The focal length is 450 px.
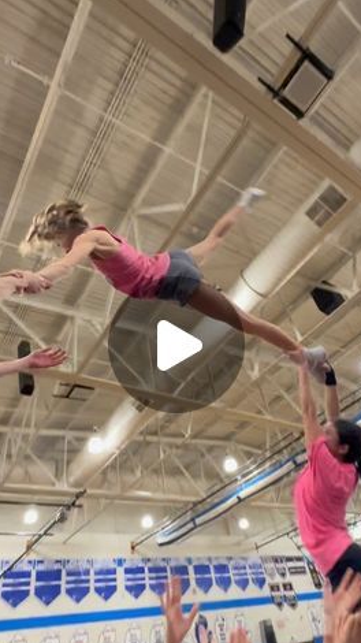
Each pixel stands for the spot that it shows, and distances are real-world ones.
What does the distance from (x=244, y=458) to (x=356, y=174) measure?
6.95 metres

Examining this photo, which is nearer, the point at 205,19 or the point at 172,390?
the point at 172,390

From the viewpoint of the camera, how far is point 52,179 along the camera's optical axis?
12.7ft

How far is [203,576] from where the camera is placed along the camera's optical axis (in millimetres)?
9258

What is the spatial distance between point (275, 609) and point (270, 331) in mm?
10087

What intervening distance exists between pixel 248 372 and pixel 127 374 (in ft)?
12.8

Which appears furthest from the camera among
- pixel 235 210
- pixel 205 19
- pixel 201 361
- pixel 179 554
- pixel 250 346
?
pixel 179 554

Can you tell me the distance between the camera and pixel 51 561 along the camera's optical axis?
7850 millimetres

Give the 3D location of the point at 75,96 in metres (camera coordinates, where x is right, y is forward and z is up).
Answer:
(-0.74, 3.25, 1.59)

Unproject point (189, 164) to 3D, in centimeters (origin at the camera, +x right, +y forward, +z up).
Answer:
(7, 387, 133)

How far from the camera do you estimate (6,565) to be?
24.1ft

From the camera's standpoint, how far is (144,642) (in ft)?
25.6

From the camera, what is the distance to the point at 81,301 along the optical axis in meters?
5.02

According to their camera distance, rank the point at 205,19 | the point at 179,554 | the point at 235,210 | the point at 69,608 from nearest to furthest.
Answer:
the point at 235,210, the point at 205,19, the point at 69,608, the point at 179,554

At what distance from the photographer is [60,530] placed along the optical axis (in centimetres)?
825

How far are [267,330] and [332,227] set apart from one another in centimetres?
189

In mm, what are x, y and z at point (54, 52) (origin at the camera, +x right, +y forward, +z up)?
(-874, 3165, 1847)

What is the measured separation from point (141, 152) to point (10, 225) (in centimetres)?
126

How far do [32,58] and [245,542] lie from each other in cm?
1050

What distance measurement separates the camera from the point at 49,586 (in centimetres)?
756

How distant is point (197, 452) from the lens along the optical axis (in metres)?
8.88

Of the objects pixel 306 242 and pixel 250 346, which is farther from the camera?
pixel 250 346

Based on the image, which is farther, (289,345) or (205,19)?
(205,19)
